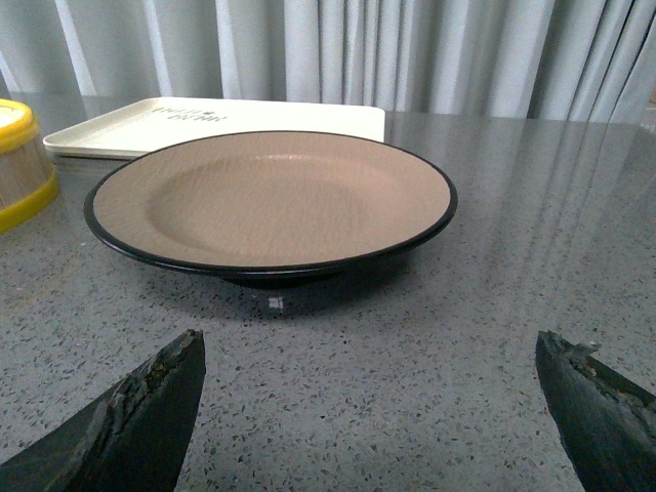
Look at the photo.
**Question:** So if the arm pushes the gripper 8 cm forward, do the fingertips end up past the plate located at 258,205 or not?
**Answer:** no

**Question:** left or right: which way does the yellow-rimmed wooden steamer basket located at 28,179 go to reach the plate located at 258,205?
**Answer:** right

